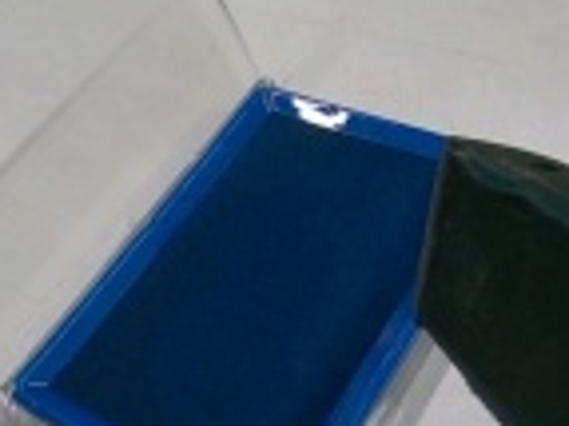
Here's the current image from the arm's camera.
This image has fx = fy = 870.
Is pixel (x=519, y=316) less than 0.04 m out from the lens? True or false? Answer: false
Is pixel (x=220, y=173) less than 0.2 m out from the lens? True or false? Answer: false
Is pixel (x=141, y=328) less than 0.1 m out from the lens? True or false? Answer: false
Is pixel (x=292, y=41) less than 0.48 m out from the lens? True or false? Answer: true
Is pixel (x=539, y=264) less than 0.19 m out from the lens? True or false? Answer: true
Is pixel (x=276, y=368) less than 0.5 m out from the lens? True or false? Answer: true
